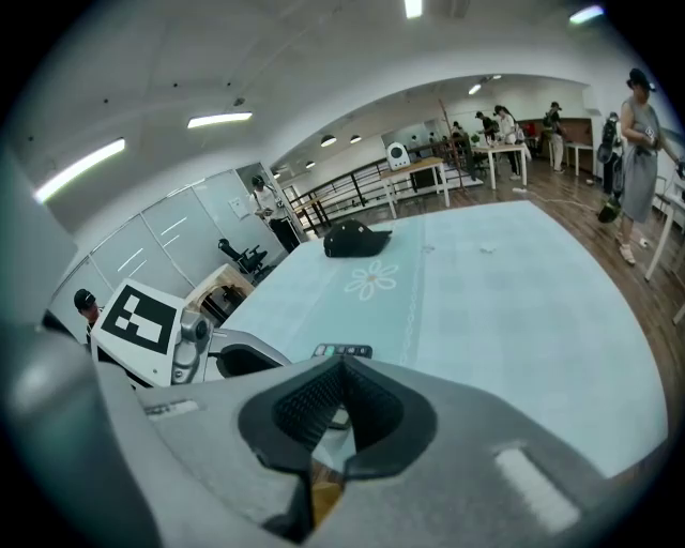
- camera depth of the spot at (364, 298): 15.5 inches.
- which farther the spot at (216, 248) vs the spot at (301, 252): The spot at (216, 248).
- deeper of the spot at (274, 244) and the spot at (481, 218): The spot at (274, 244).
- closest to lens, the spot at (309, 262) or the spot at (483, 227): The spot at (483, 227).
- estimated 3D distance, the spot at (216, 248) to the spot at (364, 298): 132.8 inches.
